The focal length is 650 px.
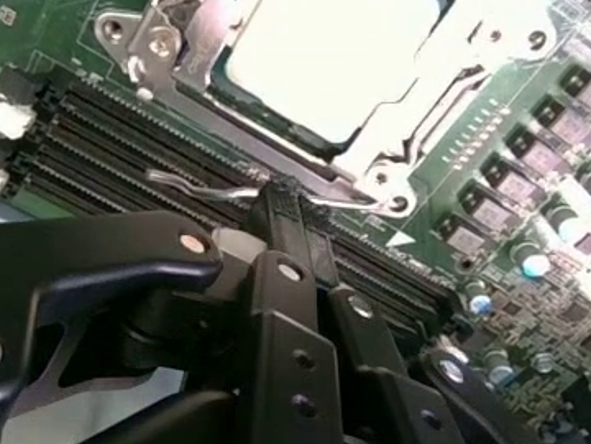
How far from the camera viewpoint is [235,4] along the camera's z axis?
0.530 ft

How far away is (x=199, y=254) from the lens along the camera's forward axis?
111 millimetres

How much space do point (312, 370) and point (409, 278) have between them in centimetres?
12.2

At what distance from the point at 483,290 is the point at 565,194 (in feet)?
0.122

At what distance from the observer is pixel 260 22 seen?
162 millimetres

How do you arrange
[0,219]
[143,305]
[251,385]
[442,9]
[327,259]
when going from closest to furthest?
1. [251,385]
2. [143,305]
3. [327,259]
4. [442,9]
5. [0,219]

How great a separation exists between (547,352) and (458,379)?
127 mm

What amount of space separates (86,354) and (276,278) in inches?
1.37

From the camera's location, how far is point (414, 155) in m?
0.186

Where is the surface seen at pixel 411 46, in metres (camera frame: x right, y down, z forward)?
(0.028, -0.043, 0.169)

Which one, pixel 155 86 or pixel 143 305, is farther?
pixel 155 86

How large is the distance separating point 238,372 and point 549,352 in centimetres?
16.9

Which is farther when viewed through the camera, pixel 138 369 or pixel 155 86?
pixel 155 86

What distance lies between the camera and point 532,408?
243mm

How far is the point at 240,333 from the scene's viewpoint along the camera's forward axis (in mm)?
102

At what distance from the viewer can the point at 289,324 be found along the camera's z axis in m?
0.099

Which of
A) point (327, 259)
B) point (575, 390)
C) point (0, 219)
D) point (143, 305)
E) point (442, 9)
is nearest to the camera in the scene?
point (143, 305)

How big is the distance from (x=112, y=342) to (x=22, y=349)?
0.033m

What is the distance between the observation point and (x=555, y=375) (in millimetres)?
235

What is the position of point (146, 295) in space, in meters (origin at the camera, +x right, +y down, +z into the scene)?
(-0.024, 0.012, 0.102)

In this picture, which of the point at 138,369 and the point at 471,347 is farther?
the point at 471,347

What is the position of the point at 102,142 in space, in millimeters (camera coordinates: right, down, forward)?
(-54, -22, 179)

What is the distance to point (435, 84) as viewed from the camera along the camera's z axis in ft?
0.576
